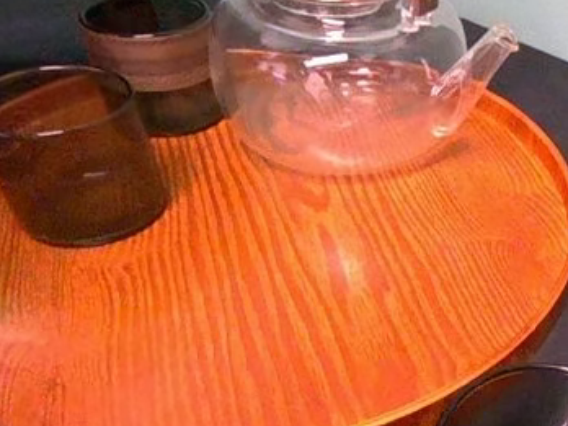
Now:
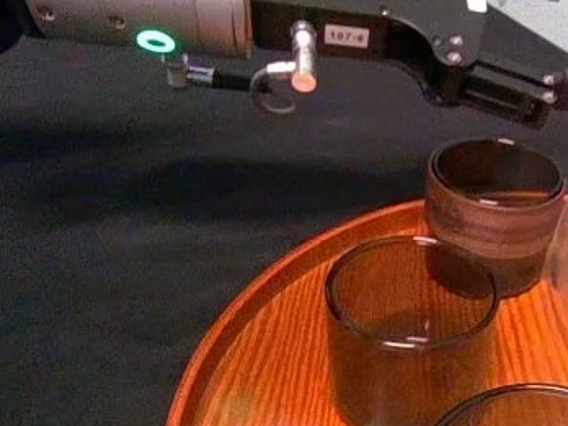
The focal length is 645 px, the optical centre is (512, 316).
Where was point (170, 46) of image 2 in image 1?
out of view
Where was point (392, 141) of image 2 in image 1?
[75, 29]
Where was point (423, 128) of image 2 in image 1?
hidden
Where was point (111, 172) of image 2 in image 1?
out of view
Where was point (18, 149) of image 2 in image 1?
out of view
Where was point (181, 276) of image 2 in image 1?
out of view
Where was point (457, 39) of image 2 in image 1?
out of view
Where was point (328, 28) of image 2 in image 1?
out of view
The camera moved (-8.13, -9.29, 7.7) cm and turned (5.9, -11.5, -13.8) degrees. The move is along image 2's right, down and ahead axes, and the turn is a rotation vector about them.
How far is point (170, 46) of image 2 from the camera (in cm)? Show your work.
Match in image 1: out of view, so can't triangulate
Depth ≈ 27.9 cm
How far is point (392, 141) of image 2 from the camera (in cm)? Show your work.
Match in image 1: (75, 29)
Lens distortion: too large to triangulate
Depth ≈ 46.8 cm
